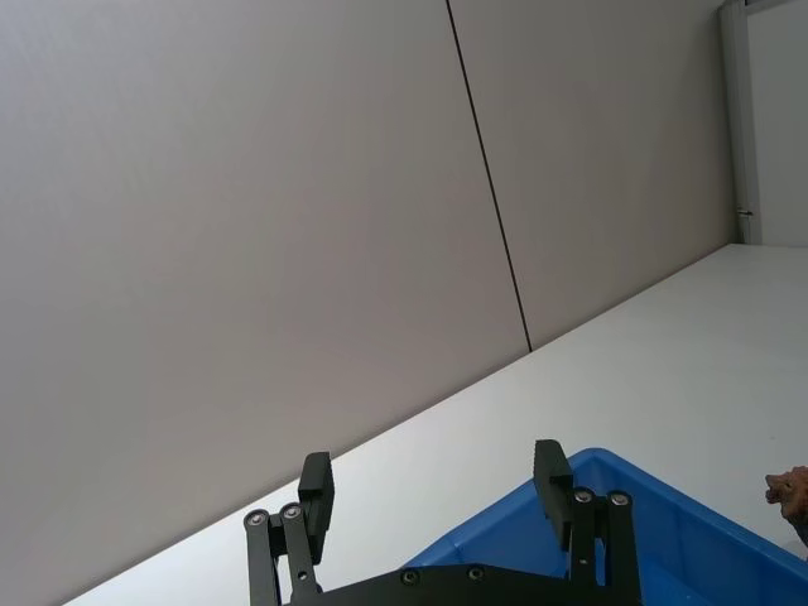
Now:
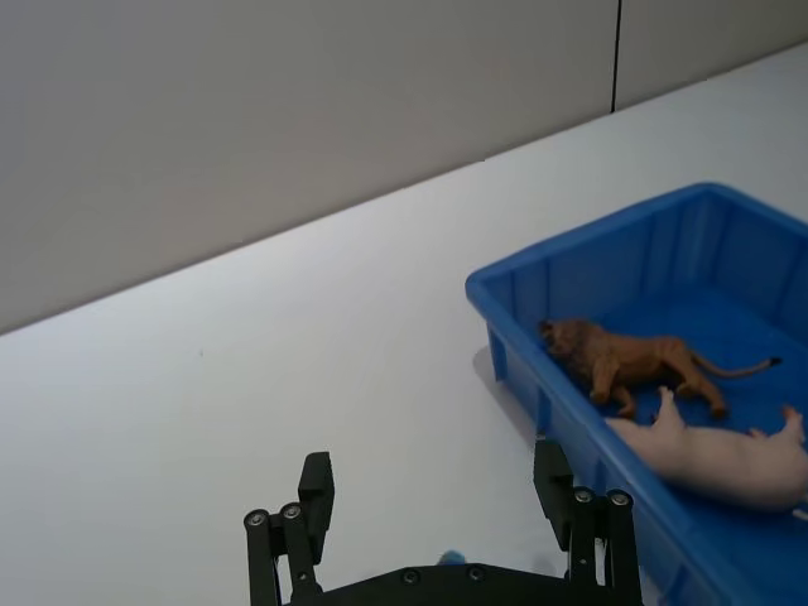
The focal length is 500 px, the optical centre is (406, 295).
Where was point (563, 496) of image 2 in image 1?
on the gripper
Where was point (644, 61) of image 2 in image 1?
[545, 306]
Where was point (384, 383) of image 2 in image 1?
out of view
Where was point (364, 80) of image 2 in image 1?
[299, 365]
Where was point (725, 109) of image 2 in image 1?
[621, 339]
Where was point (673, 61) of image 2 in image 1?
[570, 301]
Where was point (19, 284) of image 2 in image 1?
out of view
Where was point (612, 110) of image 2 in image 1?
[530, 349]
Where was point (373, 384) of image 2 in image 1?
out of view
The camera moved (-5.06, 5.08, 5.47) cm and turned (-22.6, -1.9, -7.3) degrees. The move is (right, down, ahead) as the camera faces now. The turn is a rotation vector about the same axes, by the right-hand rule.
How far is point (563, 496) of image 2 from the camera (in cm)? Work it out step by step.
Same point in image 1: it moves with the camera, so can't triangulate
Depth ≈ 15.9 cm
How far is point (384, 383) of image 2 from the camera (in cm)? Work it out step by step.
Same point in image 1: out of view, so can't triangulate
Depth ≈ 31.9 cm
